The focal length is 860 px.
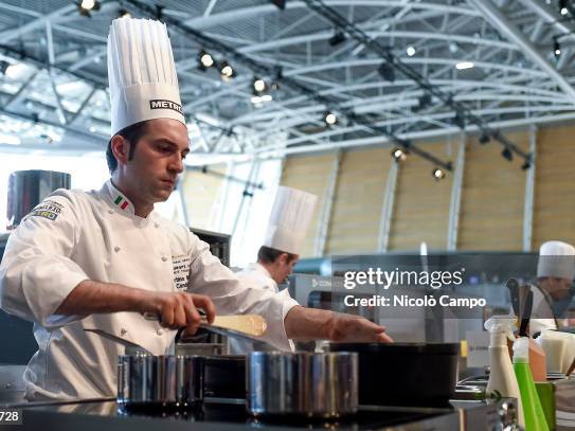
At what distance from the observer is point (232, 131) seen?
1597 cm

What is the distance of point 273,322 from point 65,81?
12831 mm

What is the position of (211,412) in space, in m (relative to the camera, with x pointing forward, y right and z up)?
(1.42, -0.13, -0.33)

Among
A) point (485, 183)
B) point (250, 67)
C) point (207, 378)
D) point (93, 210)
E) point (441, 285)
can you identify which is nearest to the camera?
point (207, 378)

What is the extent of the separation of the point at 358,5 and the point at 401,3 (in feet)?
3.79

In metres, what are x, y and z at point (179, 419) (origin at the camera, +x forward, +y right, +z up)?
(1.30, -0.16, -0.31)

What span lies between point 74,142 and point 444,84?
6.30 metres

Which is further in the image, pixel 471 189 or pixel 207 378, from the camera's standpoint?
pixel 471 189

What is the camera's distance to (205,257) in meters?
2.35

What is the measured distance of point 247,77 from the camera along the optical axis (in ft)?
45.6

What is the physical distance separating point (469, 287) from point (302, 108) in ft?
40.3

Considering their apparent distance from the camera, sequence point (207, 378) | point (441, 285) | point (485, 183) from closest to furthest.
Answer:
point (207, 378) → point (441, 285) → point (485, 183)

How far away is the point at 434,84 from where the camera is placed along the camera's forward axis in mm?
13791

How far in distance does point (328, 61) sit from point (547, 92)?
3529 mm

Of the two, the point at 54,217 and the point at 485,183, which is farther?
the point at 485,183

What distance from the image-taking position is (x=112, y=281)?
2.08m

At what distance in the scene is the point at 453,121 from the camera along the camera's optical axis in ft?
47.8

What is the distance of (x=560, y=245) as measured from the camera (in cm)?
556

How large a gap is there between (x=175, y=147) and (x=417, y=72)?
11712mm

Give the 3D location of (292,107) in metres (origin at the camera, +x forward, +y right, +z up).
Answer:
(16.36, 0.10, 2.04)

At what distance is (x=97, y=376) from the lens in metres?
2.01

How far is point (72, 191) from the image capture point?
2.12 metres
